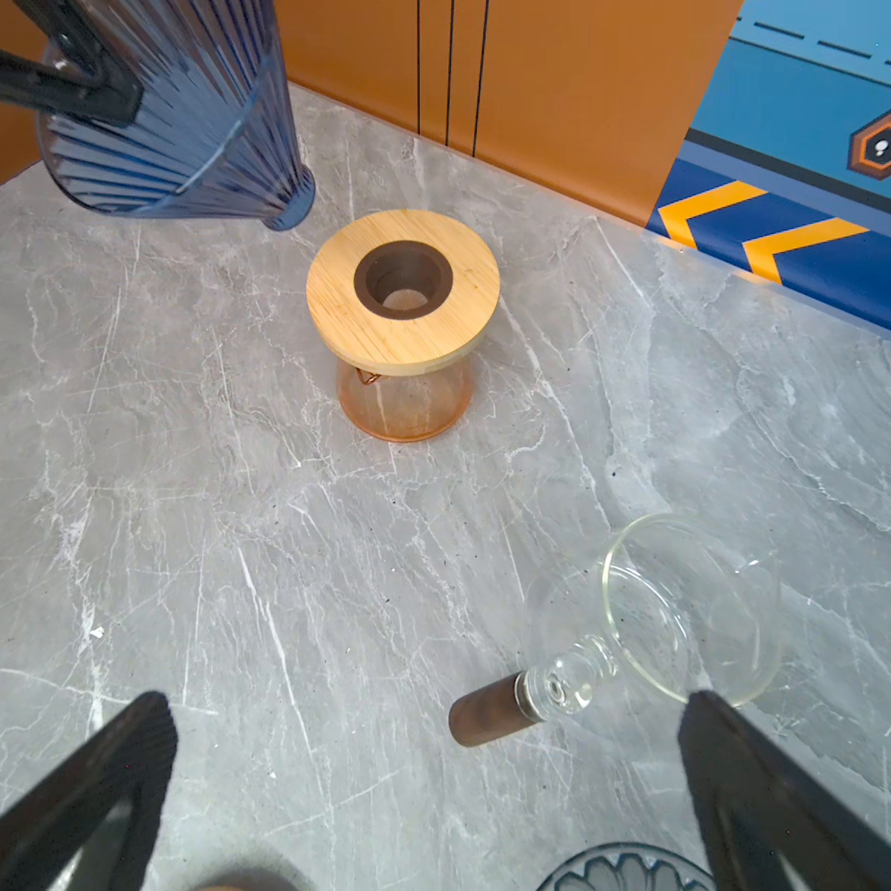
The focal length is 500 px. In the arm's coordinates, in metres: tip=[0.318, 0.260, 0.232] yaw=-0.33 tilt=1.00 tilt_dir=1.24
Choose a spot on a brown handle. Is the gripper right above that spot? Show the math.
Brown handle: at (488, 713)
Going straight down, the gripper lands at: (427, 735)
Gap right in the image ≈ 0.027 m
Gap up in the image ≈ 0.006 m
Image right, in the arm's axes = (cos(yaw), sin(yaw)) = (cos(-0.33), sin(-0.33)) = (0.946, -0.324)
Image up, in the arm's axes = (-sin(yaw), cos(yaw)) = (0.324, 0.946)
Move = gap right · image right + gap up · image up = 0.027 · (0.946, -0.324) + 0.006 · (0.324, 0.946) = (0.027, -0.003) m
Target = tip + move = (0.318, 0.260) + (0.027, -0.003) = (0.345, 0.257) m
Length of the move = √(0.027² + (-0.003)²) = 0.027 m
Lined up (within 0.02 m)? 0.027 ≥ 0.02, so no
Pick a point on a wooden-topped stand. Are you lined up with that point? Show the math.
Wooden-topped stand: at (402, 289)
Going straight down, the gripper lands at: (427, 735)
Gap right in the image ≈ -0.017 m
Gap up in the image ≈ 0.238 m
Image right, in the arm's axes = (cos(yaw), sin(yaw)) = (cos(-0.33), sin(-0.33)) = (0.946, -0.324)
Image up, in the arm's axes = (-sin(yaw), cos(yaw)) = (0.324, 0.946)
Move = gap right · image right + gap up · image up = -0.017 · (0.946, -0.324) + 0.238 · (0.324, 0.946) = (0.061, 0.231) m
Target = tip + move = (0.318, 0.260) + (0.061, 0.231) = (0.379, 0.491) m
Length of the move = √(0.061² + 0.231²) = 0.239 m
Lined up (within 0.02 m)? 0.239 ≥ 0.02, so no
